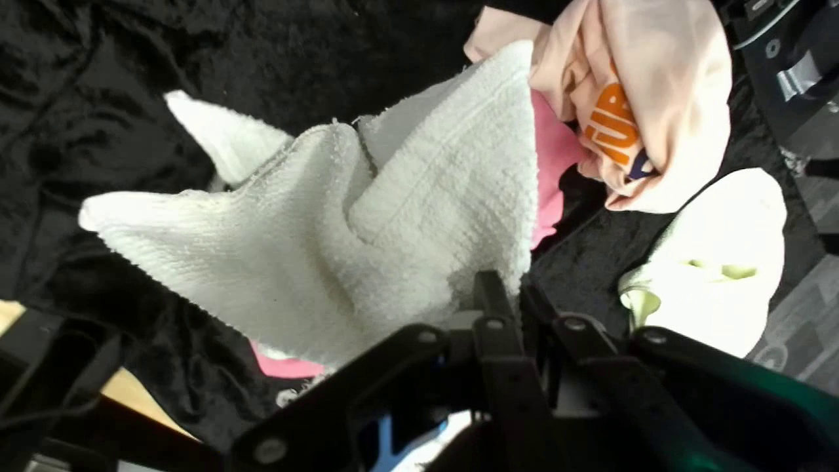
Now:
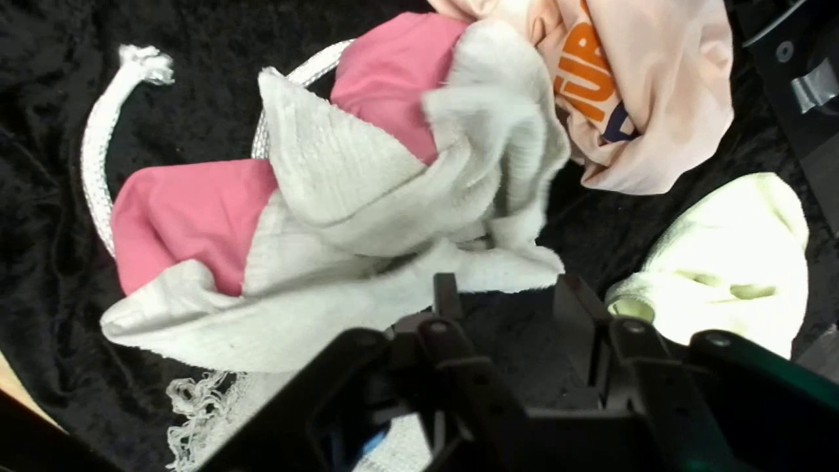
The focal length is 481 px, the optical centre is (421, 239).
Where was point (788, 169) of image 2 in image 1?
[771, 159]
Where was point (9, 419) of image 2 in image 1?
[155, 437]
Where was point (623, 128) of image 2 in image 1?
[644, 168]
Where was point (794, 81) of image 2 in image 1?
[780, 74]
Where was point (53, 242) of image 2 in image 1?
[178, 300]
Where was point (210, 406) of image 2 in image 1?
hidden
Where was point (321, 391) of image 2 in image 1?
on the gripper
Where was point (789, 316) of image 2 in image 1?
[767, 286]
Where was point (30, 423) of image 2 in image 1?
[171, 437]
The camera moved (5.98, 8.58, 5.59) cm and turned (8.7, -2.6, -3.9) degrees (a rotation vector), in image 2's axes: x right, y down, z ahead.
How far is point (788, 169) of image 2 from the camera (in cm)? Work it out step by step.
Match in image 1: (771, 159)
Lens distortion: small
Corrected for the turn = (771, 159) rotated by (-8.7, 2.6, 3.9) degrees = (804, 256)
Shift in y = 256 - 169 = 87 px
Pixels from centre = 256 - 239 = 17 px
Depth = (focal length × move down - pixels from centre × move ahead) / shift = (481 × 8.58 - 17 × 5.59) / 87 = (4126.98 - 95.03) / 87 = 4031.95 / 87 = 46.3 cm
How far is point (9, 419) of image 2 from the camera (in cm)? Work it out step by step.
Match in image 1: (155, 437)
Lens distortion: small
Corrected for the turn = (155, 437) rotated by (-8.7, 2.6, 3.9) degrees = (148, 503)
Shift in x = 148 - 9 = 139 px
Pixels from centre = 148 - 421 = -273 px
Depth = (focal length × move right - pixels from centre × move ahead) / shift = (481 × 5.98 - (-273) × 5.59) / 139 = (2876.38 - (-1526.07)) / 139 = 4402.45 / 139 = 31.7 cm
